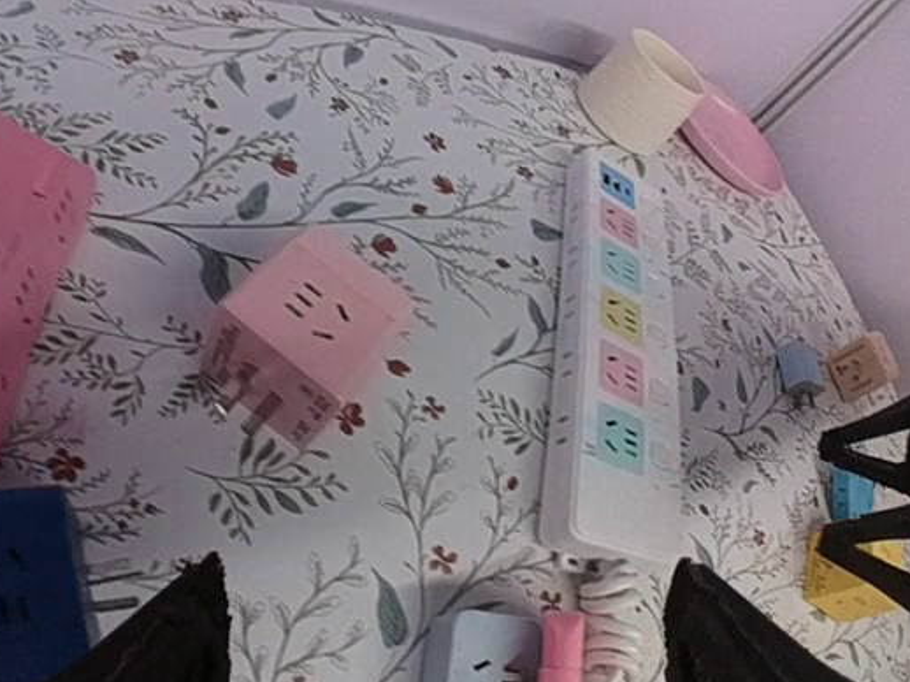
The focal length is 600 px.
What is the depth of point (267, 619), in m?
0.206
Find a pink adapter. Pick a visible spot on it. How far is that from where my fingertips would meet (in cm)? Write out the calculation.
Where the fingertips would meet: pixel (447, 602), depth ≈ 9.4 cm
Pink adapter: pixel (301, 333), depth ≈ 21.3 cm
Forward = object depth - fingertip depth = 21.3 - 9.4 = 11.9 cm
Right of the fingertips ≈ -5.3 cm
Down from the fingertips ≈ -3.9 cm
Total distance = √(forward² + right² + down²) = √(11.9² + (-5.3)² + (-3.9)²) = 13.6 cm
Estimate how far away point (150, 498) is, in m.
0.208
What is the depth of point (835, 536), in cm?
21.4
